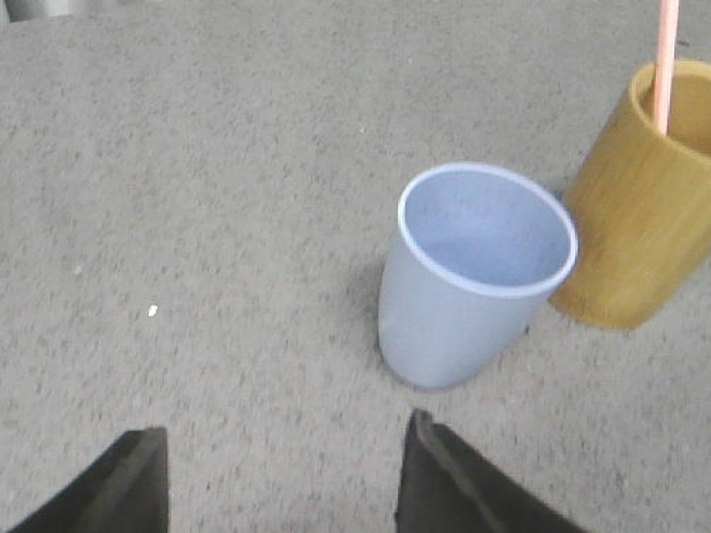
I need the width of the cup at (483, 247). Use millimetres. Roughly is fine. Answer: 69
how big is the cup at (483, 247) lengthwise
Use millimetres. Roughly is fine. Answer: 109
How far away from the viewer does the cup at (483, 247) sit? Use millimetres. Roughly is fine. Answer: 355
